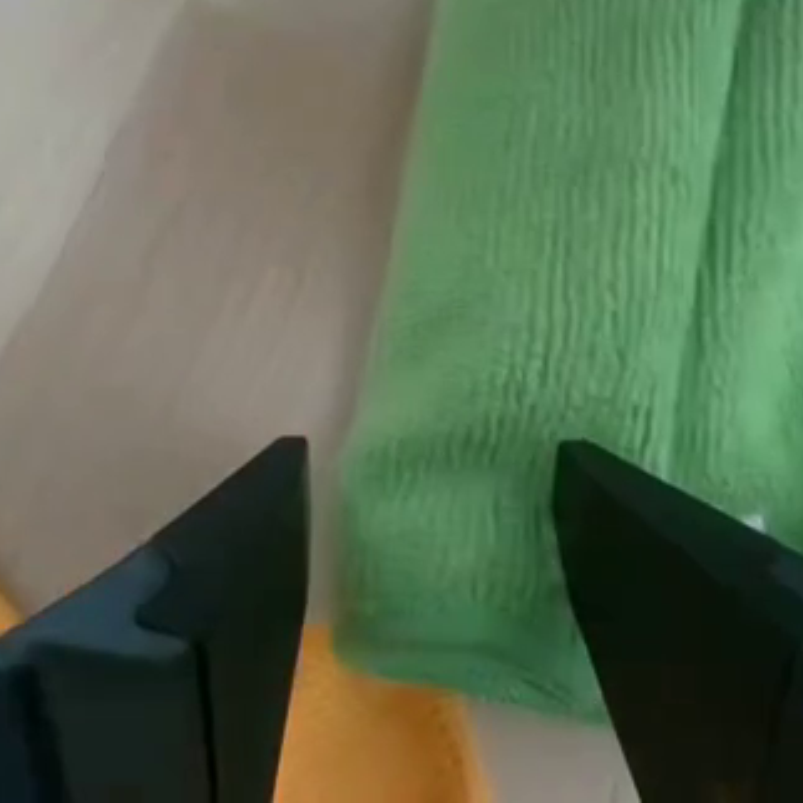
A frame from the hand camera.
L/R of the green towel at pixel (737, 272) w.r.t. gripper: Right.
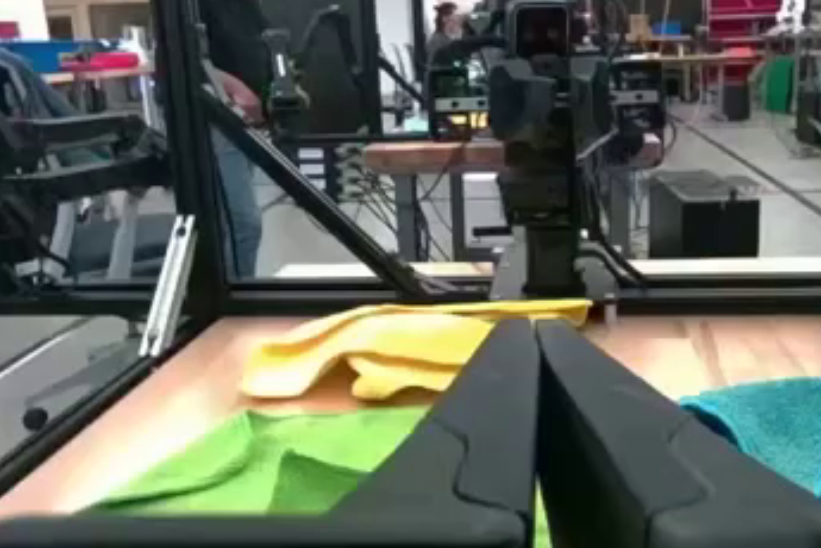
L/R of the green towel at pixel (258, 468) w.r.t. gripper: Left.
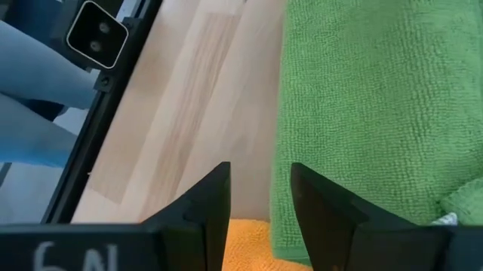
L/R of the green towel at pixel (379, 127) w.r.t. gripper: Right.
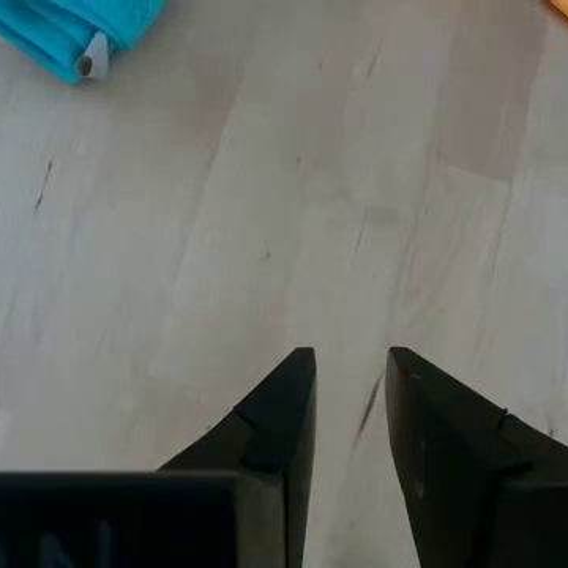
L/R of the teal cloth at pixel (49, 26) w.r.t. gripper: Left.
